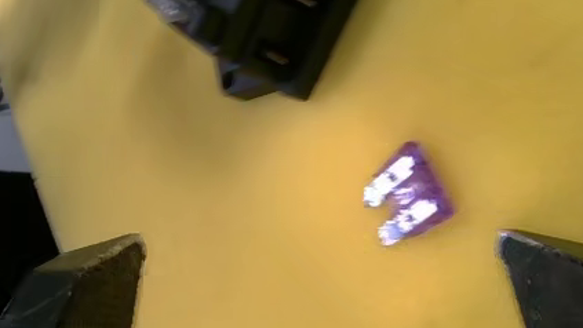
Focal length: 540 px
- I'm wondering whether the purple fuse at (407, 193) is less wide than 38 mm.
- yes
- What depth does the camera see the purple fuse at (407, 193) at? Report lengths in millimetres.
- The camera is 116 mm from the purple fuse at (407, 193).
